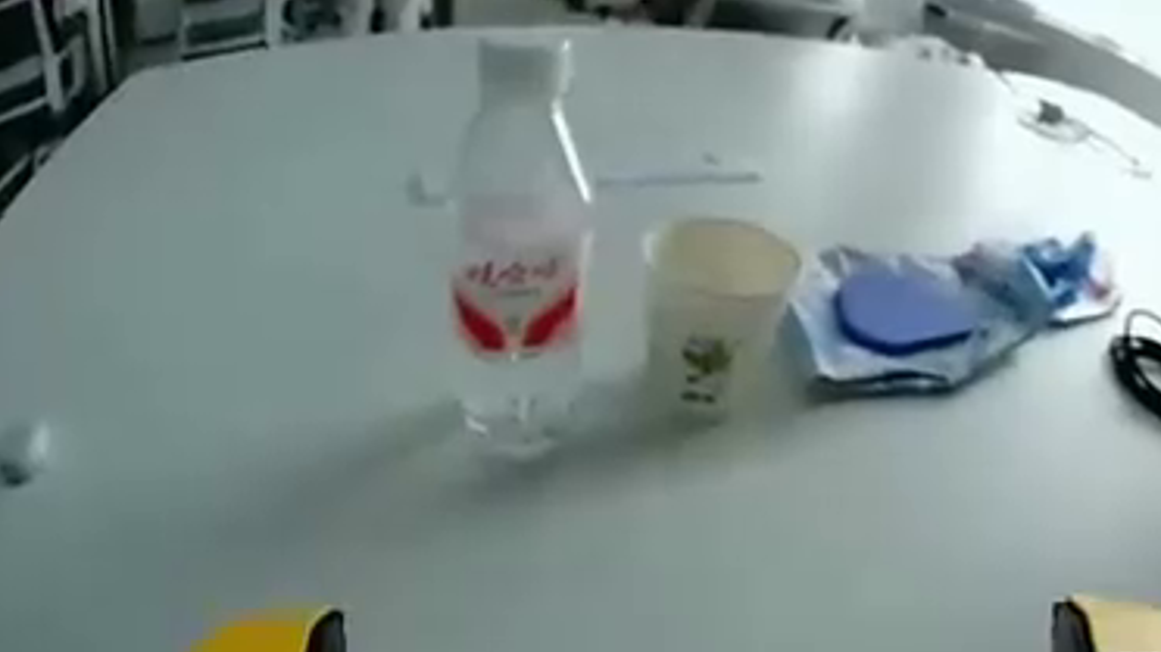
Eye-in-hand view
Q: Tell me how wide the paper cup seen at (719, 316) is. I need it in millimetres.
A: 59
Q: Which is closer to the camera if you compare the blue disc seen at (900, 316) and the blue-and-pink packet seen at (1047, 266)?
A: blue disc
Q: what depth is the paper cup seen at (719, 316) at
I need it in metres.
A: 0.279
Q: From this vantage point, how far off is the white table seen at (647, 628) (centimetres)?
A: 23.2
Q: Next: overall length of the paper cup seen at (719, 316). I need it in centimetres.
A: 9.4
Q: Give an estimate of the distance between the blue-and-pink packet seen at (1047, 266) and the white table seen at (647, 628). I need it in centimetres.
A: 42.1
